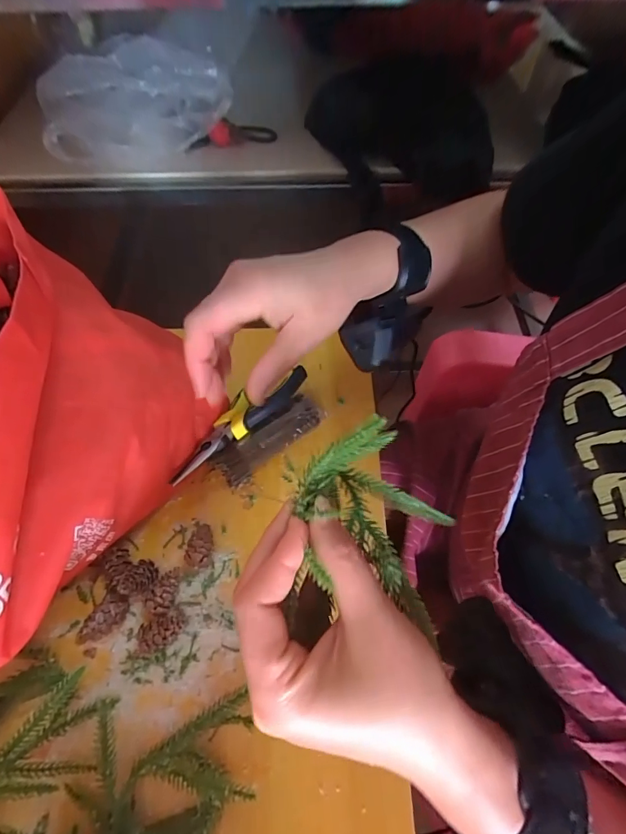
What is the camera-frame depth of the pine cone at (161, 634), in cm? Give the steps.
Opposite edges: (137, 649), (182, 613)
Physical size across the line of sight ≈ 4.3 cm
Size in pixels = √((182 - 137)² + (649 - 613)²) = 58 px
Focal length ≈ 420 px
Distance = focal length × physical size / size in pixels = 420 × 4.3 / 58 = 31.1 cm
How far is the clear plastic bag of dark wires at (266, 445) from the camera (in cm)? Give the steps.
Opposite edges: (222, 474), (317, 405)
Physical size across the line of sight ≈ 11.1 cm
Size in pixels = √((317 - 222)² + (474 - 405)²) = 117 px
Distance = focal length × physical size / size in pixels = 420 × 11.1 / 117 = 39.8 cm
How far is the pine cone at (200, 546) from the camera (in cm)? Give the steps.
Opposite edges: (204, 523), (194, 569)
Physical size across the line of sight ≈ 3.9 cm
Size in pixels = √((204 - 194)² + (569 - 523)²) = 47 px
Distance = focal length × physical size / size in pixels = 420 × 3.9 / 47 = 34.9 cm
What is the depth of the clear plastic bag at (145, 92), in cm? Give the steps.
Opposite edges: (37, 98), (232, 98)
Physical size across the line of sight ≈ 25.3 cm
Size in pixels = 232 - 37 = 195 px
Distance = focal length × physical size / size in pixels = 420 × 25.3 / 195 = 54.5 cm
